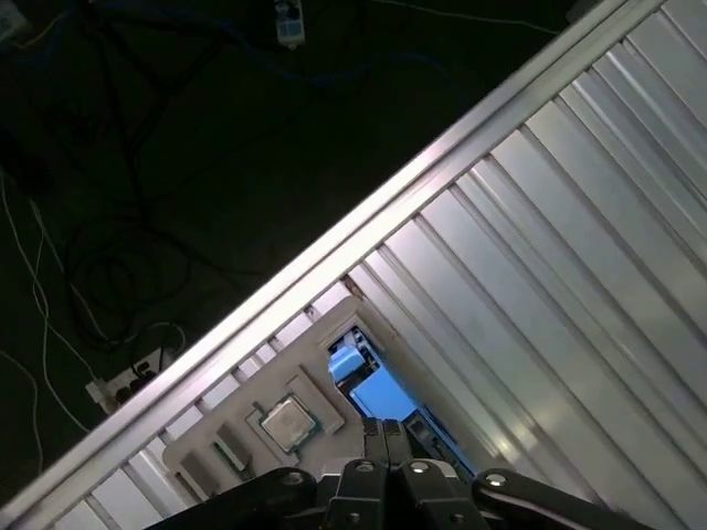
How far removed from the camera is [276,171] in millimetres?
1200

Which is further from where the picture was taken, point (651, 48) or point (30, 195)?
point (30, 195)

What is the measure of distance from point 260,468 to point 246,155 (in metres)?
1.00

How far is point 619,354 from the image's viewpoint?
36.8cm

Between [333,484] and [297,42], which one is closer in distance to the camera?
[333,484]

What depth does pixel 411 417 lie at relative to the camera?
209 mm

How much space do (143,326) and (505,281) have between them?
1.09m

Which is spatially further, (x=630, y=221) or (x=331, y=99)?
(x=331, y=99)

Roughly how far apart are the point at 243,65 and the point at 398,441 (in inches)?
49.96

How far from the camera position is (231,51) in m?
1.20

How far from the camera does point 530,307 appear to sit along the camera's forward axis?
0.37 m

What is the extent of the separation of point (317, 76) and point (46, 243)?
88.0 centimetres

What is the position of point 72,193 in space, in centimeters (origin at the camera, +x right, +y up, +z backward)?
(-77.4, 21.3, -119.2)

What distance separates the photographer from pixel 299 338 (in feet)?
1.17

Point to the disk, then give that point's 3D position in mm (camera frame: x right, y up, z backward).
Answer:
(382,393), at (14, -58, -205)

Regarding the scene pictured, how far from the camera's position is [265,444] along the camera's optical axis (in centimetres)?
34.4

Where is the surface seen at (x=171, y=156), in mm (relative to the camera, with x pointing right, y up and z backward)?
(-499, 315, -1193)

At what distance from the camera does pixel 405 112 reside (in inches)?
47.82
